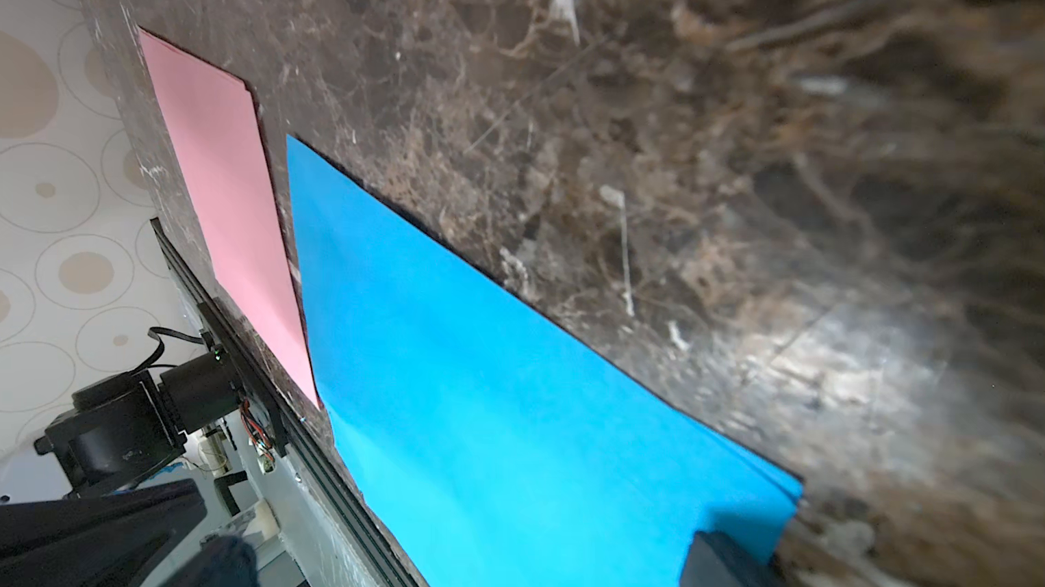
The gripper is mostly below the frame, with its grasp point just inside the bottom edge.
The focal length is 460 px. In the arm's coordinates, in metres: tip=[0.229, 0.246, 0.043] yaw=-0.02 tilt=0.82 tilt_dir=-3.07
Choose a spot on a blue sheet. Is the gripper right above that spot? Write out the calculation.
Blue sheet: pixel (539, 481)
Going straight down, the gripper lands at: (578, 458)
Gap right in the picture ≈ -0.011 m
Gap up in the picture ≈ -0.018 m
Picture right, in the arm's axes = (cos(yaw), sin(yaw)) = (cos(-0.02), sin(-0.02)) = (1.000, -0.020)
Picture up, in the arm's axes = (-sin(yaw), cos(yaw)) = (0.020, 1.000)
Move = gap right × picture right + gap up × picture up = -0.011 × (1.000, -0.020) + (-0.018) × (0.020, 1.000) = (-0.011, -0.018) m
New position = tip + move = (0.229, 0.246) + (-0.011, -0.018) = (0.218, 0.228) m
Length of the move = √((-0.011)² + (-0.018)²) = 0.021 m
Lined up (within 0.02 m)? 0.021 ≥ 0.02, so no
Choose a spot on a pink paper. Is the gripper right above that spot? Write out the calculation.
Pink paper: pixel (206, 102)
Going straight down, the gripper lands at: (578, 458)
Gap right in the picture ≈ -0.246 m
Gap up in the picture ≈ 0.050 m
Picture right, in the arm's axes = (cos(yaw), sin(yaw)) = (cos(-0.02), sin(-0.02)) = (1.000, -0.020)
Picture up, in the arm's axes = (-sin(yaw), cos(yaw)) = (0.020, 1.000)
Move = gap right × picture right + gap up × picture up = -0.246 × (1.000, -0.020) + 0.050 × (0.020, 1.000) = (-0.245, 0.055) m
New position = tip + move = (0.229, 0.246) + (-0.245, 0.055) = (-0.016, 0.301) m
Length of the move = √((-0.245)² + 0.055²) = 0.251 m
Lined up (within 0.02 m)? 0.251 ≥ 0.02, so no
